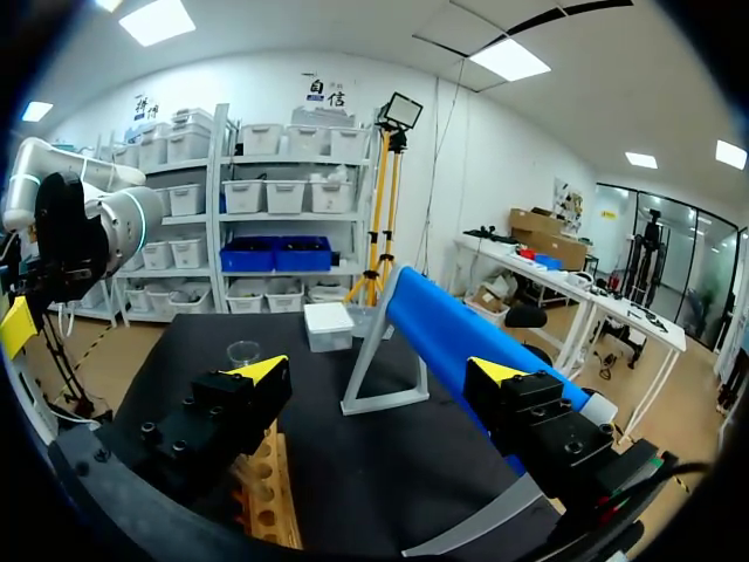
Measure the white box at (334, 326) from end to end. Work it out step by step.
Physical span ~ 10.6 cm
Edge pixels: (306, 329), (353, 325)
Span in the image = sqrt((353 - 306)**2 + (329 - 325)**2) = 47 px
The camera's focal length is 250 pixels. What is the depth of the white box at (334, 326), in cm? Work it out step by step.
Distance from the camera = focal length * physical span / span in the image = 250 * 10.6 / 47 = 56.4 cm
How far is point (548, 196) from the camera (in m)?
3.161
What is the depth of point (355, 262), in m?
2.037
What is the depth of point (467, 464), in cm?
27.9
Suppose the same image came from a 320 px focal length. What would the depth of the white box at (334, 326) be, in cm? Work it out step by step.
Distance from the camera = focal length * physical span / span in the image = 320 * 10.6 / 47 = 72.2 cm
